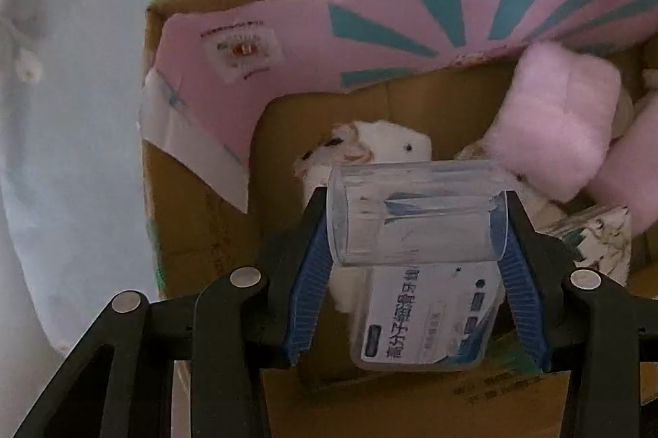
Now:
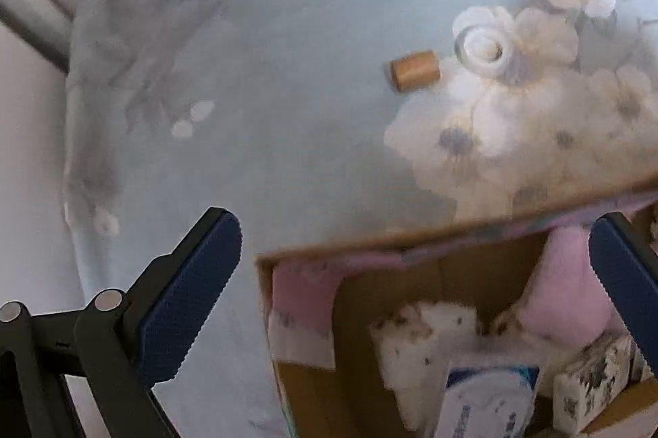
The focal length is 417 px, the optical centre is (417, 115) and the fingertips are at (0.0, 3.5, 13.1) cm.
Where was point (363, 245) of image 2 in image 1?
out of view
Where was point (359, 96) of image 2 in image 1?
out of view
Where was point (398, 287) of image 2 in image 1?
[337, 113]
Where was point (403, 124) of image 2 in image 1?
out of view
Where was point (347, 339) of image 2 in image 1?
[267, 180]
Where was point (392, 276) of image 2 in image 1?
[330, 101]
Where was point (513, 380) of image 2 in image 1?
[479, 224]
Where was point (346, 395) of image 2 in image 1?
[259, 255]
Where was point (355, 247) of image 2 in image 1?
out of view
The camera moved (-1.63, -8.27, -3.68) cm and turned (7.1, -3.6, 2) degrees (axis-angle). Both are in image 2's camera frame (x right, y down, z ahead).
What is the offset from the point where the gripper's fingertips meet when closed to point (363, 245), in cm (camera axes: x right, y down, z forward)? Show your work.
Match in image 1: out of view, so can't triangulate
Depth ≈ 17.8 cm
Right of the camera ≈ -2.4 cm
Down from the camera ≈ 5.8 cm
Offset = (right, down, depth) - fingertips = (-2.4, 5.8, 17.8) - (0.0, 3.5, 13.1) = (-2.4, 2.3, 4.7) cm
Would the fingertips close on that exact spot? no
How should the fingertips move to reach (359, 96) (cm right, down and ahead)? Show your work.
Match in image 1: out of view, so can't triangulate
Depth ≈ 30.5 cm
Right of the camera = (x - centre x) * depth / focal length = (359 - 417) * 30.5 / 417 = -4.2 cm
Down from the camera = (y - centre y) * depth / focal length = (96 - 115) * 30.5 / 417 = -1.4 cm
Offset = (right, down, depth) - fingertips = (-4.2, -1.4, 30.5) - (0.0, 3.5, 13.1) = (-4.2, -4.9, 17.4) cm
Would the fingertips close on that exact spot? no
